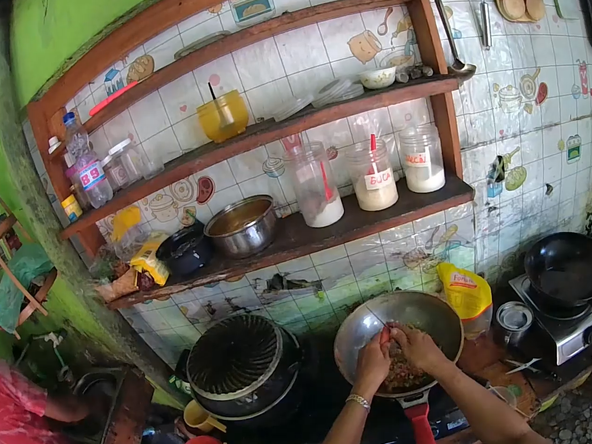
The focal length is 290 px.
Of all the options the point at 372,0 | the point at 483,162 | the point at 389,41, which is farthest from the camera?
the point at 483,162

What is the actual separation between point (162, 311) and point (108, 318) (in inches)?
9.11

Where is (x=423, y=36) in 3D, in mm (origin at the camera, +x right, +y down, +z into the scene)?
(261, -406, 485)

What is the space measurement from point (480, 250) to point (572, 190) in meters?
0.461

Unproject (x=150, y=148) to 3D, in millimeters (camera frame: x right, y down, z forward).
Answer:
(-371, -179, 644)

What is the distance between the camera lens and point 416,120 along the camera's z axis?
614mm

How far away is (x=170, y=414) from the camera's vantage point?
109.2cm

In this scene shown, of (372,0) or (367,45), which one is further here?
(367,45)

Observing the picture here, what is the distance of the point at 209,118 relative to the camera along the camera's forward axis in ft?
1.767

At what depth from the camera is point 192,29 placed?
0.520 metres

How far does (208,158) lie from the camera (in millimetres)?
502

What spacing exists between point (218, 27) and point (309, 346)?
0.771 m

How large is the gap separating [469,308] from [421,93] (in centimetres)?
65.0

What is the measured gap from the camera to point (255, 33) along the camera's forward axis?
46.8 centimetres

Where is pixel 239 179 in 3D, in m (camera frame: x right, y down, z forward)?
(-0.138, -0.102, 0.692)

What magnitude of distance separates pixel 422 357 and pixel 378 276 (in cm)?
40.6

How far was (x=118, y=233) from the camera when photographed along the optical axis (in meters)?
0.612

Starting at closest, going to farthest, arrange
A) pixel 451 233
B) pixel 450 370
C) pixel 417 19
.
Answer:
1. pixel 450 370
2. pixel 417 19
3. pixel 451 233

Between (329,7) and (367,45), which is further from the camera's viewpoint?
(367,45)

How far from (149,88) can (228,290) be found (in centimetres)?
59.9

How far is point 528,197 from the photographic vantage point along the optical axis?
0.699m

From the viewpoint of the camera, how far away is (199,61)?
20.17 inches

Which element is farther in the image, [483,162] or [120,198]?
[483,162]
